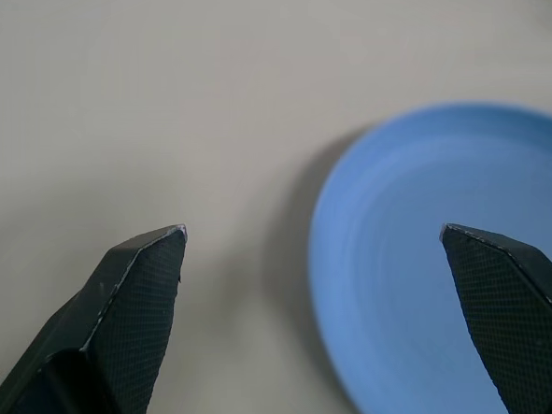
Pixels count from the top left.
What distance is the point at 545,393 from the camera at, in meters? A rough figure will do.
Around 0.06 meters.
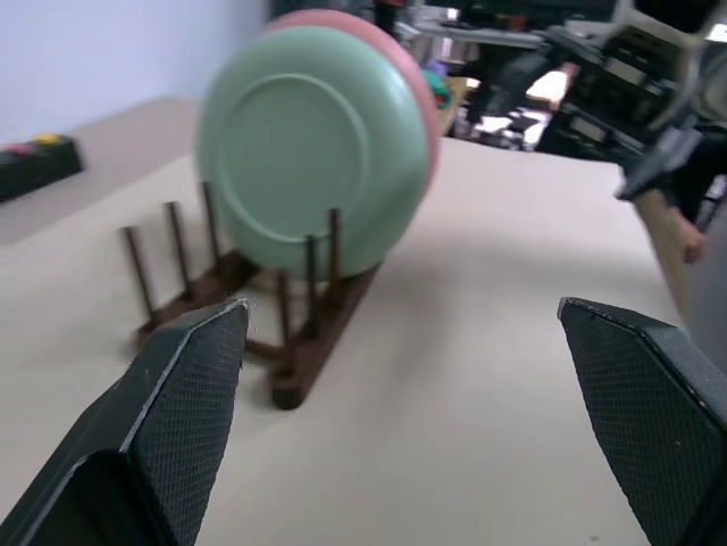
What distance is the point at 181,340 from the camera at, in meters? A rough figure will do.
Around 0.07 meters.
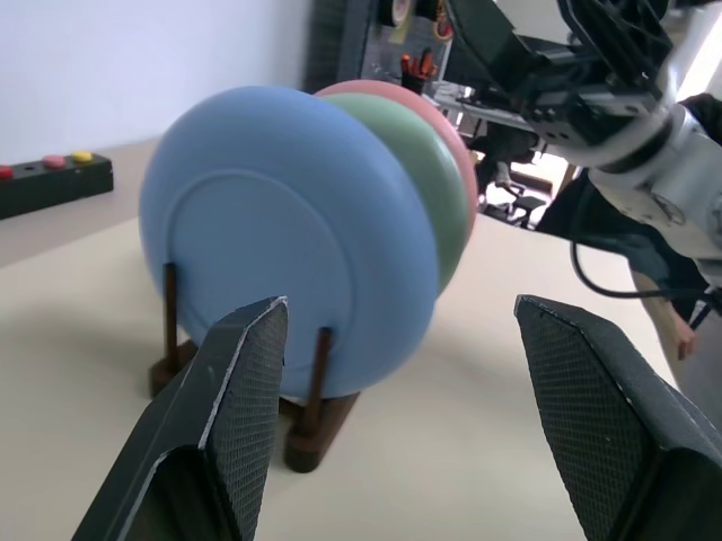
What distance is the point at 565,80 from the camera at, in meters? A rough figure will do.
Around 0.23 meters.
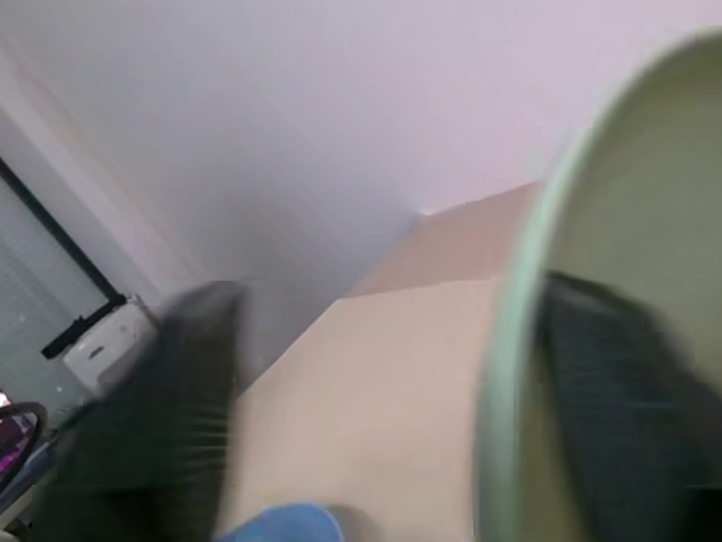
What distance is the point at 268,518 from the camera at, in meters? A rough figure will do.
Around 0.43 meters.
